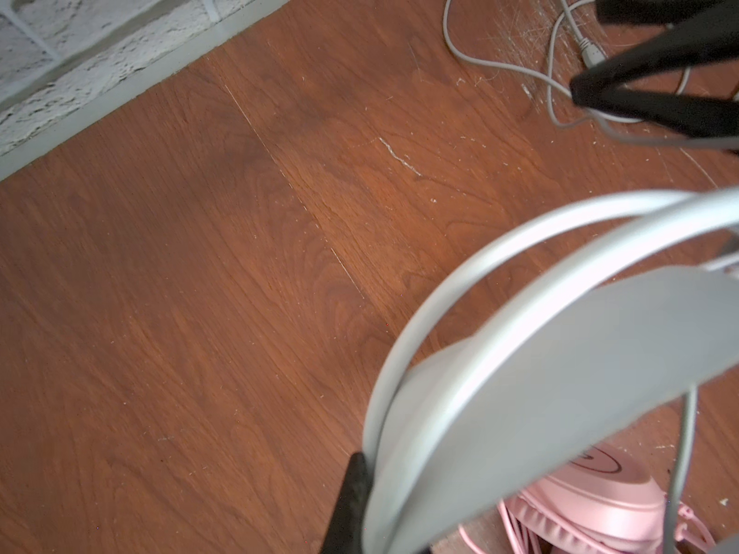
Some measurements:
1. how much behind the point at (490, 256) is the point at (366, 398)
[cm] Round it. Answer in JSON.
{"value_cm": 19}
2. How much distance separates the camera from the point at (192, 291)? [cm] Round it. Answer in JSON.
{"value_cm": 28}
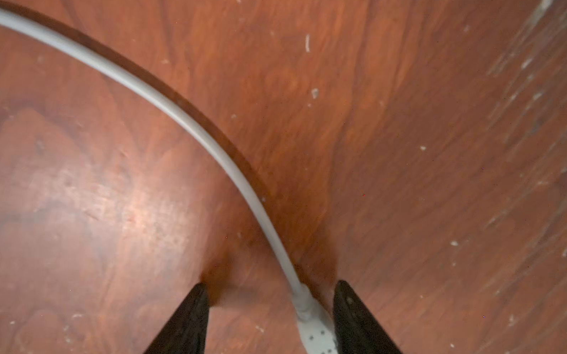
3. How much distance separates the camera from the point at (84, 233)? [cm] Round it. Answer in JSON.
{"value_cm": 8}
